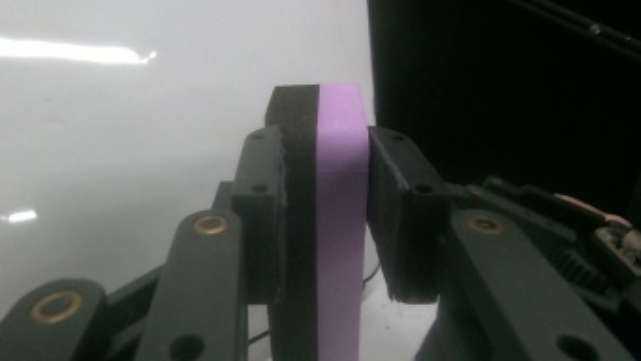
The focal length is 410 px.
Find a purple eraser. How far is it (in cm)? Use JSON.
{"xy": [343, 126], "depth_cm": 9.6}
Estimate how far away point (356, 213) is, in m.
0.097
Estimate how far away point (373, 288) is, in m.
0.362
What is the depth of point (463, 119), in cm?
281.6
